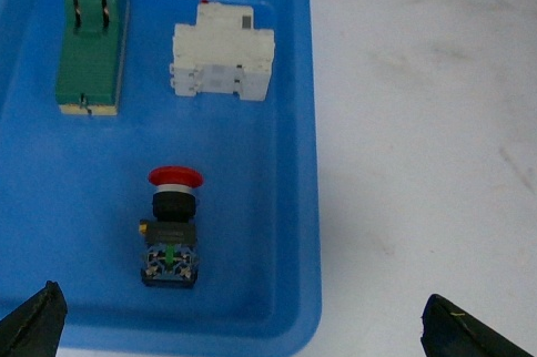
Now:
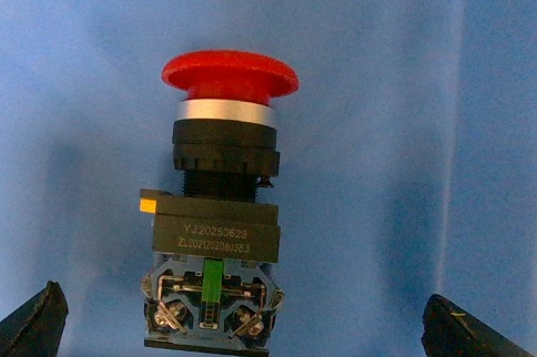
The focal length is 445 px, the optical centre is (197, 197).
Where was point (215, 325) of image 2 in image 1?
[171, 271]
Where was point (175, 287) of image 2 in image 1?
[154, 258]
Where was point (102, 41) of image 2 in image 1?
[121, 168]
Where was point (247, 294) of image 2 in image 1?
[184, 259]
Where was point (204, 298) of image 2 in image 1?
[166, 261]
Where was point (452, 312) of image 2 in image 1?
on the gripper
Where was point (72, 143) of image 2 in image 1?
[106, 212]
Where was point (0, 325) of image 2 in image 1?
on the gripper
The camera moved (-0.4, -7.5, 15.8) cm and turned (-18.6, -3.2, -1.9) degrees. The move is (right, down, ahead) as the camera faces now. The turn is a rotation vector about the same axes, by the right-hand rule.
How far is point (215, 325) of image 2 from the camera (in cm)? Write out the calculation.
In image 1: (171, 271)
Lens distortion: small
Corrected for the turn = (171, 271) rotated by (18.6, 3.2, 1.9) degrees = (196, 125)
Shift in y = 125 - 325 = -200 px
Pixels from centre = 125 - 197 = -72 px
Depth = (focal length · move down - pixels from centre · move ahead) / shift = (445 · (-7.5) - (-72) · 15.8) / (-200) = (-3337.5 - (-1137.6)) / (-200) = -2199.9 / (-200) = 11.0 cm
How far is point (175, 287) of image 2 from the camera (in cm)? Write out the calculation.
In image 1: (154, 258)
Lens distortion: small
Corrected for the turn = (154, 258) rotated by (18.6, 3.2, 1.9) degrees = (179, 111)
Shift in y = 111 - 287 = -176 px
Pixels from centre = 111 - 197 = -86 px
Depth = (focal length · move down - pixels from centre · move ahead) / shift = (445 · (-7.5) - (-86) · 15.8) / (-176) = (-3337.5 - (-1358.8)) / (-176) = -1978.7 / (-176) = 11.2 cm
